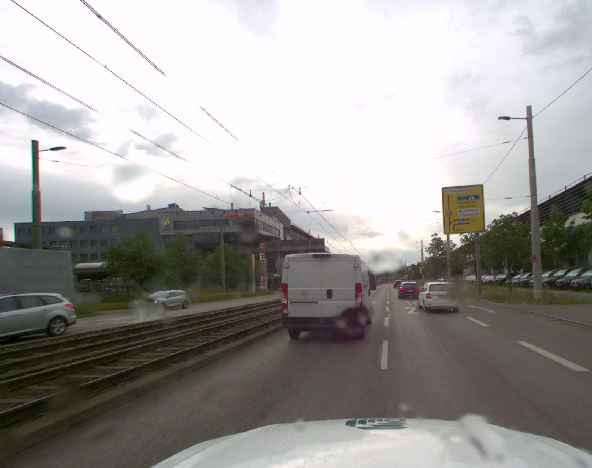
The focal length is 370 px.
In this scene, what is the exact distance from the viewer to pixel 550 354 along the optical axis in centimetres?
626

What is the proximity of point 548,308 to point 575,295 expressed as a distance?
244 inches

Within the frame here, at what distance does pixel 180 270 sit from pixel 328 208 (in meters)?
29.5

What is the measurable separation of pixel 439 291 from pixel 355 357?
33.3ft

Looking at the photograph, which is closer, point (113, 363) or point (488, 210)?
point (113, 363)

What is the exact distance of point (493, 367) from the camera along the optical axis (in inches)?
220

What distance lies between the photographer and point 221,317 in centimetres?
1698

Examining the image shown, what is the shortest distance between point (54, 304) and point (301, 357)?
10.4 m

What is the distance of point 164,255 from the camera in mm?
40910

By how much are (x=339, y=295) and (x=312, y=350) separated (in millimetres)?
1346

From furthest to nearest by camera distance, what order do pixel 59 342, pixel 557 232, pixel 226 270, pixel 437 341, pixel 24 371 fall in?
1. pixel 226 270
2. pixel 557 232
3. pixel 59 342
4. pixel 437 341
5. pixel 24 371

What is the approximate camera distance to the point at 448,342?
26.2 ft

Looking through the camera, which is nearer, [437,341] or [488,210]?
[437,341]

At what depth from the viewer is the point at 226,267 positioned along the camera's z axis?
188ft

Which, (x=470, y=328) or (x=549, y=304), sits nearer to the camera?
(x=470, y=328)

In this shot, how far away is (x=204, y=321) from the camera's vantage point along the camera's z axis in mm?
15431

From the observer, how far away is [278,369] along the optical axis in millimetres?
6272

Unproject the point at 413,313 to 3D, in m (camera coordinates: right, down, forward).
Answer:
(5.32, 3.48, 15.66)

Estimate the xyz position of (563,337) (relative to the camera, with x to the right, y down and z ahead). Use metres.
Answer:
(6.75, 2.54, 7.98)

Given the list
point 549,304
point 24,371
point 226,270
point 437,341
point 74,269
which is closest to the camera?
point 24,371

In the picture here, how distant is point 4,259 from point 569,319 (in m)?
20.6

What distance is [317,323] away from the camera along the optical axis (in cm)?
825

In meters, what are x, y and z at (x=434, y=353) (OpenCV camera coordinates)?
(2.76, 2.35, 6.78)
